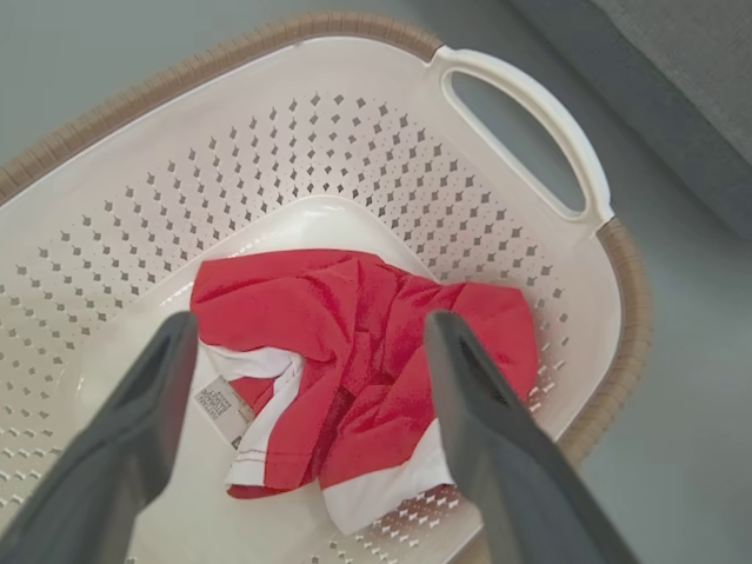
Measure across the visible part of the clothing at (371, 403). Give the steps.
Physical size ≈ 14.8 cm
Edge pixels: (356, 252), (382, 513)
Size in the image = √((382 − 356)² + (513 − 252)²) = 262 px
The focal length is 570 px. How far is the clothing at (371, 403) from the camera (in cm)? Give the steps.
Distance from the camera = focal length × physical size ÷ size in the image = 570 × 14.8 ÷ 262 = 32.2 cm
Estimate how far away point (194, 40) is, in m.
0.42
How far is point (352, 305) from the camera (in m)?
0.32
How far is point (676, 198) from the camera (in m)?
0.44
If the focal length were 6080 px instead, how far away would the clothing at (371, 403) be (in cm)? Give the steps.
Distance from the camera = focal length × physical size ÷ size in the image = 6080 × 14.8 ÷ 262 = 343.5 cm
